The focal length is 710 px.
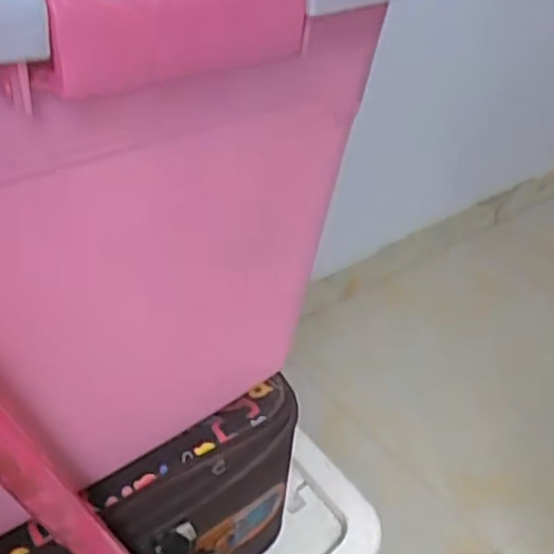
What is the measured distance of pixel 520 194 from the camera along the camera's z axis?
2.098 metres

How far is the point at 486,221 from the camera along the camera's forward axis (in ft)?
6.253

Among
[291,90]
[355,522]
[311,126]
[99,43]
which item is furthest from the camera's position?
[355,522]

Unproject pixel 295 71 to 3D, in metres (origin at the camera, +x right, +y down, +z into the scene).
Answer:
(0.010, -0.101, 0.354)

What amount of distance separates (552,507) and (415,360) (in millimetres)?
534

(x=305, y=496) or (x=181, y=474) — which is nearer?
(x=181, y=474)

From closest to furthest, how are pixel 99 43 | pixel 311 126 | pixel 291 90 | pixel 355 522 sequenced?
pixel 99 43 < pixel 291 90 < pixel 311 126 < pixel 355 522

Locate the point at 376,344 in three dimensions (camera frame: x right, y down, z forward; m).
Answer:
(0.227, 0.154, 1.594)

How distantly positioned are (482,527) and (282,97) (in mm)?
959

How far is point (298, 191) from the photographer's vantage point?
1.572ft

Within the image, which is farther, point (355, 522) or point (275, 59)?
point (355, 522)

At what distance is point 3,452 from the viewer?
0.294 meters

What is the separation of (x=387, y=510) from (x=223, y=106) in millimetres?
929

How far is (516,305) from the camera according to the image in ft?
6.240

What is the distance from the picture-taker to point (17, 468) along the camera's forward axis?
0.305m

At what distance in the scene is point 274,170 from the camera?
433 mm

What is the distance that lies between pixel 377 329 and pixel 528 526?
0.602m

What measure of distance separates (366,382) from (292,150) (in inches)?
44.27

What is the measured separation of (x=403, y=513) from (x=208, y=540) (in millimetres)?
651

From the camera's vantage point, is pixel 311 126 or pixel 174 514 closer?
pixel 311 126

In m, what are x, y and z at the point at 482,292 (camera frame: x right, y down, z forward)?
(0.547, 0.042, 1.853)

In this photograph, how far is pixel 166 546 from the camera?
50.1 cm

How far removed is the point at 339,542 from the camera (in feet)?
2.219
